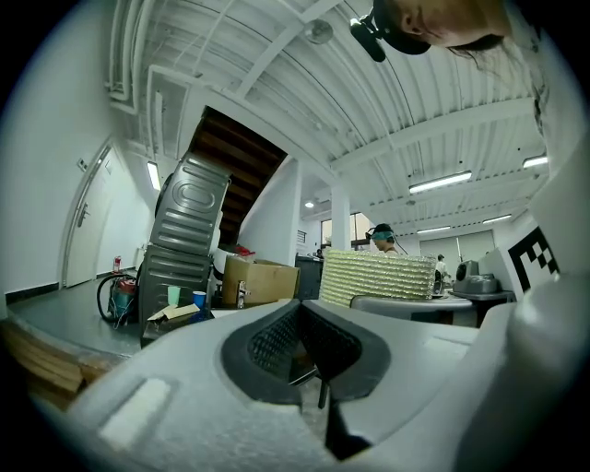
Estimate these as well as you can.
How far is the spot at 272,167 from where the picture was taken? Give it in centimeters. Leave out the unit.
208.9
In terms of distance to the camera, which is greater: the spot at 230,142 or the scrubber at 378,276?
spot at 230,142
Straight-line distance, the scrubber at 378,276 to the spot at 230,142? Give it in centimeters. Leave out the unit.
222.8
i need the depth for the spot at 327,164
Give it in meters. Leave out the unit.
2.066
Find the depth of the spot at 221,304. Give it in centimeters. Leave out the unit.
76.3
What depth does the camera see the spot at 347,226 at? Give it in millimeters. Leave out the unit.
2142
